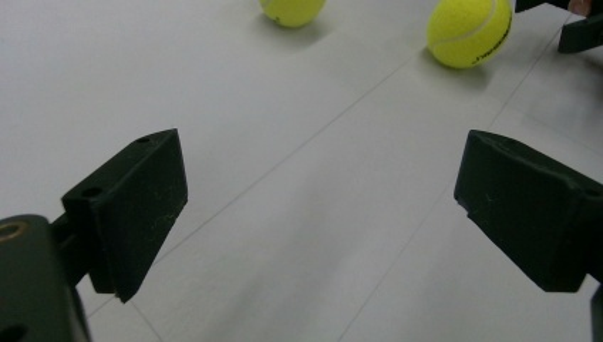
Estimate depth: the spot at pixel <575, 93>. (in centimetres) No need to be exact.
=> 30 cm
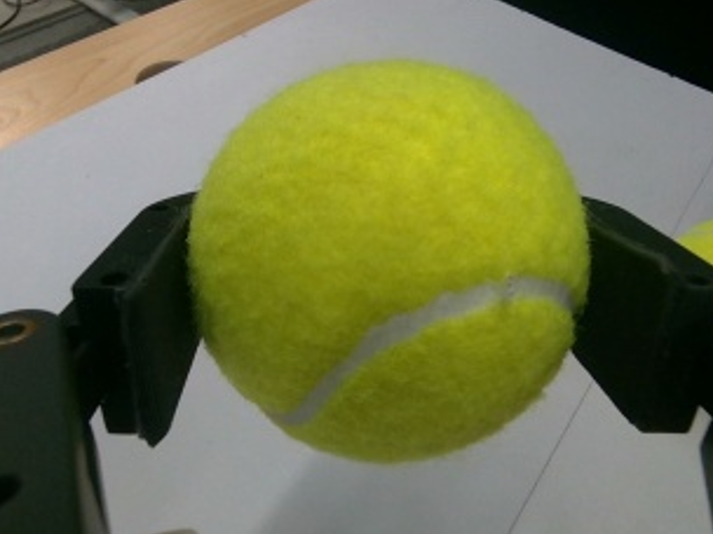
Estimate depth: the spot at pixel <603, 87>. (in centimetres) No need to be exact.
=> 37 cm
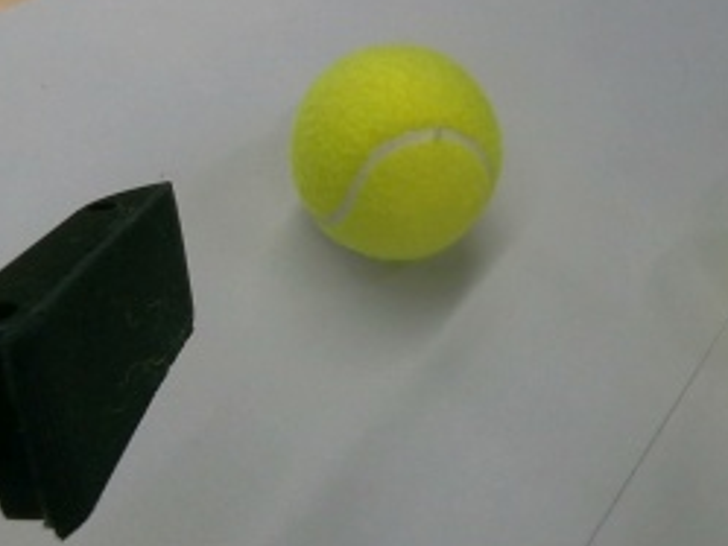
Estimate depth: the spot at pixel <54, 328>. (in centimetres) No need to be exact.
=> 7 cm
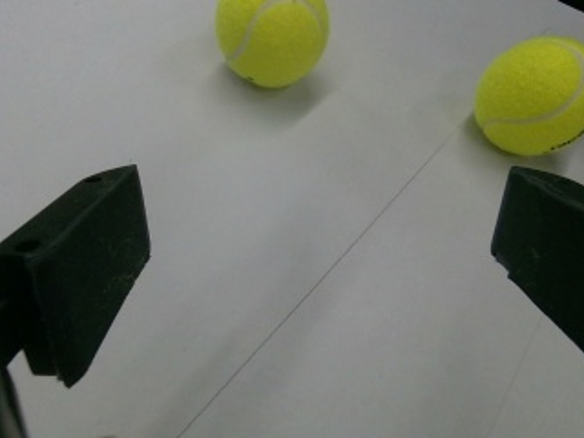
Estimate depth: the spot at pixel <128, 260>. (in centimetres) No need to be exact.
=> 9 cm
